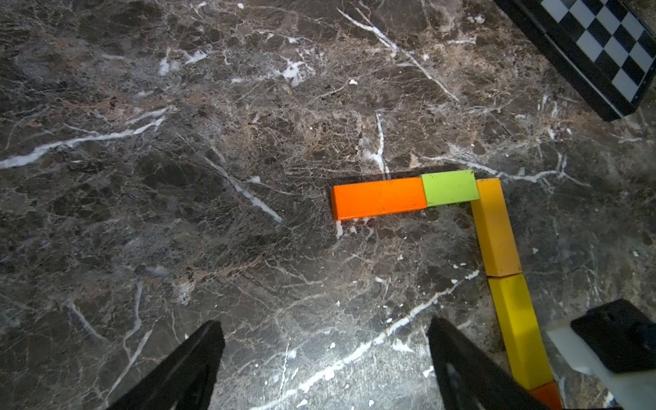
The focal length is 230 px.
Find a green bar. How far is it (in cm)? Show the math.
Pixel: (449, 188)
Opposite edges: (448, 172), (452, 203)
Size in pixels = sqrt((452 - 448)^2 + (203 - 172)^2) = 31 px
Real size: about 2.9 cm
Distance = focal length * real size / size in pixels = 230 * 2.9 / 31 = 21.5 cm
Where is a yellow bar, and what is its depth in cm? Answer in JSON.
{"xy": [517, 326], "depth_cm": 21.3}
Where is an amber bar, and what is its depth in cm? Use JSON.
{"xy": [495, 227], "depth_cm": 22.8}
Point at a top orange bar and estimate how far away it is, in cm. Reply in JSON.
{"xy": [377, 197], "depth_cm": 21.0}
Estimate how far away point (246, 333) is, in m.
0.182
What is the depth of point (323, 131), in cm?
22.7
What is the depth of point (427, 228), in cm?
23.0
